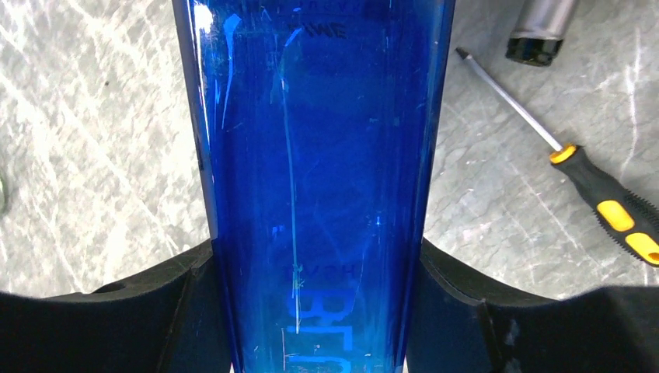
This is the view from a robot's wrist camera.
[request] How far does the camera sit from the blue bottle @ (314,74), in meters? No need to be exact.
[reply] 0.08 meters
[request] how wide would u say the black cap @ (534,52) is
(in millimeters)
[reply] 14 millimeters
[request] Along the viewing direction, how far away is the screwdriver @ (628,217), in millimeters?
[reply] 214 millimeters
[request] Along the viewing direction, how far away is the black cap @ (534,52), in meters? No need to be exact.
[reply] 0.19 meters
